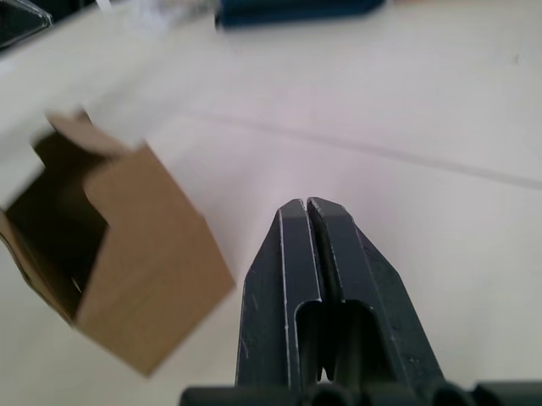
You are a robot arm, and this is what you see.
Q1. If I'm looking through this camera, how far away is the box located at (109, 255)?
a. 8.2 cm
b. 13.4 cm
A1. b

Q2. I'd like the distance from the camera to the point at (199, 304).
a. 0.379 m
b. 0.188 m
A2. b

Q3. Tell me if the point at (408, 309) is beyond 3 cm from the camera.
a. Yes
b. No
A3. a

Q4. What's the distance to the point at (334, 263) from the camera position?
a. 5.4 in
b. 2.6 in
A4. b

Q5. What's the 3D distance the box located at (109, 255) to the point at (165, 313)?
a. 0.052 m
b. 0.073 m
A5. a

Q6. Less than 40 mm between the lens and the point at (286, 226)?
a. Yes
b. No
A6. b

